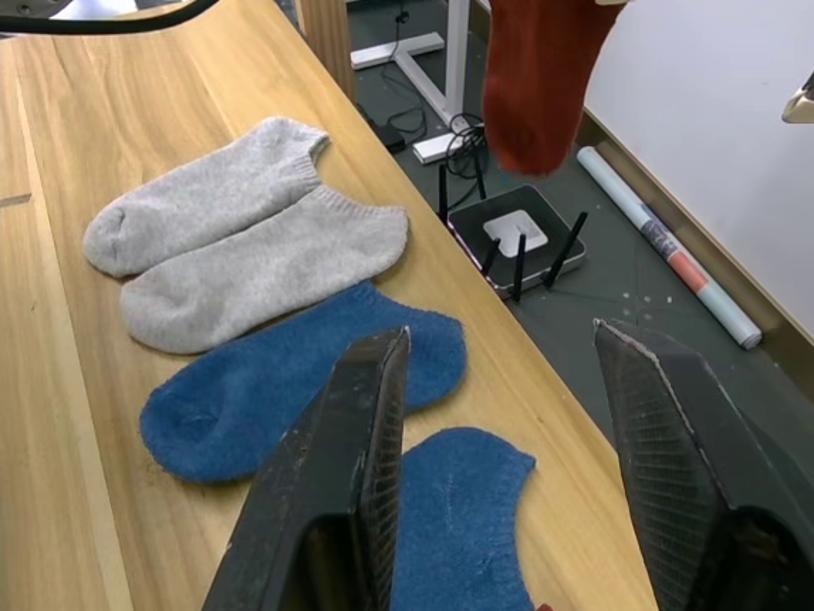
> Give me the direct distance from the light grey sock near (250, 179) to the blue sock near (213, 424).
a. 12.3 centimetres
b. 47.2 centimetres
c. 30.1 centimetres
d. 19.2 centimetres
d
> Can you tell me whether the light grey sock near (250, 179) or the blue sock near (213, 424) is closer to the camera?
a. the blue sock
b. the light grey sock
a
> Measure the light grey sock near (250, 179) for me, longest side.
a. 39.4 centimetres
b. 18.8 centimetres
b
